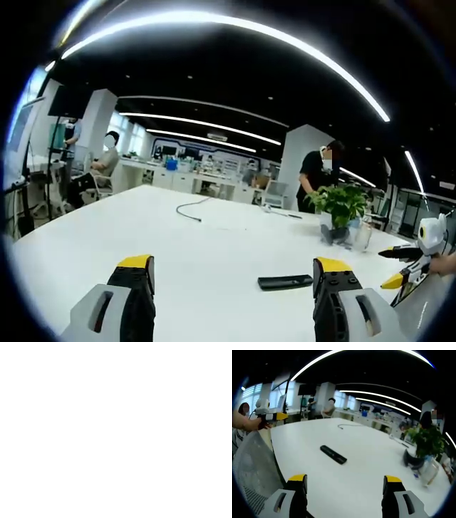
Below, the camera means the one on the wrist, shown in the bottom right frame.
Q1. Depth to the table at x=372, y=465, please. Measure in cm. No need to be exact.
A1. 31 cm

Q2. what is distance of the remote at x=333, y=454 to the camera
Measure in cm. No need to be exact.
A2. 32 cm

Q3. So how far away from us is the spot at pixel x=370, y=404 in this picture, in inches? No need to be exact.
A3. 184 in

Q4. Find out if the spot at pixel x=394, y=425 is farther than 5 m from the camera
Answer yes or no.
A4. No

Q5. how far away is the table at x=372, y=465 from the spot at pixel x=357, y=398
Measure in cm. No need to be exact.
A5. 557 cm

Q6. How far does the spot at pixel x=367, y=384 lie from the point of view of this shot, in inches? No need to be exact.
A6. 111 in

